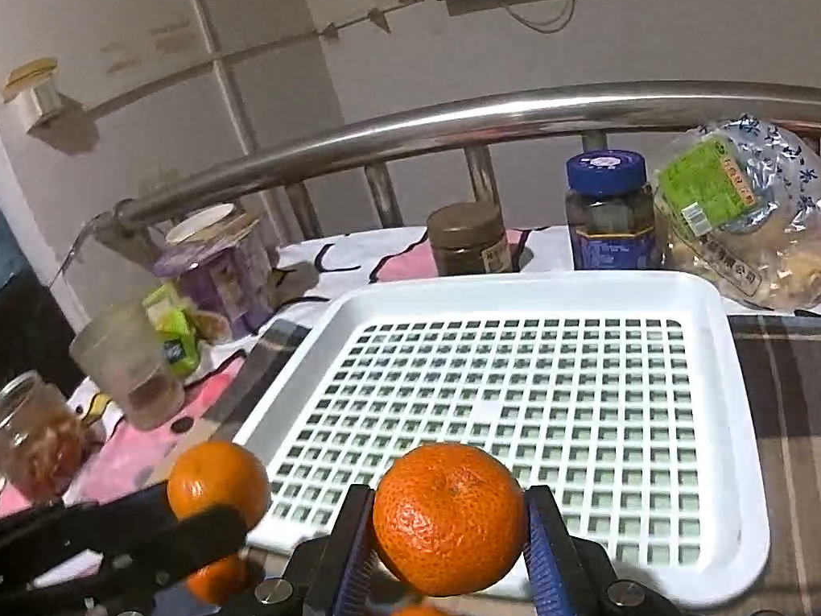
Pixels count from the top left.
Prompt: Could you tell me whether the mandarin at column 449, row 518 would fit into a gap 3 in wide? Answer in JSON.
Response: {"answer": true}

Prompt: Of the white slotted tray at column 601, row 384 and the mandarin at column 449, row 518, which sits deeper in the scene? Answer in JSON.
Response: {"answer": "white slotted tray"}

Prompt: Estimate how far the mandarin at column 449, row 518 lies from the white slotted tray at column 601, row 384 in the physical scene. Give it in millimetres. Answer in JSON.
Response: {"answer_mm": 235}

